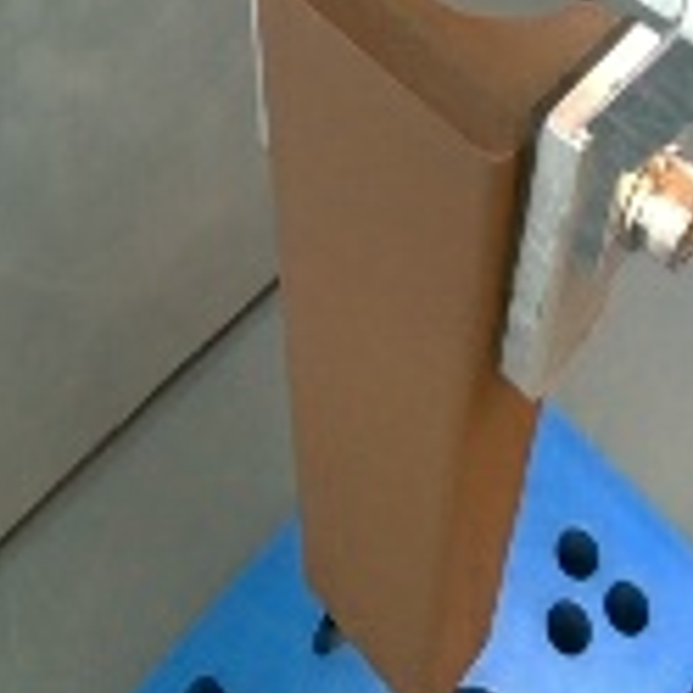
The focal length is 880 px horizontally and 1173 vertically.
Query: At what distance from the camera does the point at (58, 271) appear?
Result: 42.3 cm.
Query: Let me check the distance from the point at (176, 427) to the point at (58, 271).
Result: 8.3 cm.
Query: For this photo, is the point at (623, 321) or the point at (310, 349) closer to the camera?
Result: The point at (310, 349).
Query: what is distance of the point at (343, 47) to the camera
Result: 12.4 cm.
Query: For my depth test, please say which of the point at (338, 259) and the point at (176, 427) is the farther object.
Result: The point at (176, 427).
Query: How far into the scene is the point at (125, 75), counting from the camera?
Result: 43.5 cm.
